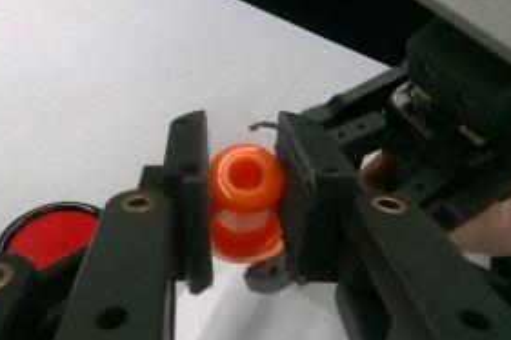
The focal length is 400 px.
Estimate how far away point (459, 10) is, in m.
0.127
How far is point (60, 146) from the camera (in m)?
0.269
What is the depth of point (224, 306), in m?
0.216
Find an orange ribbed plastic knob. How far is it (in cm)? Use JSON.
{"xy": [244, 170], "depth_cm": 10.2}
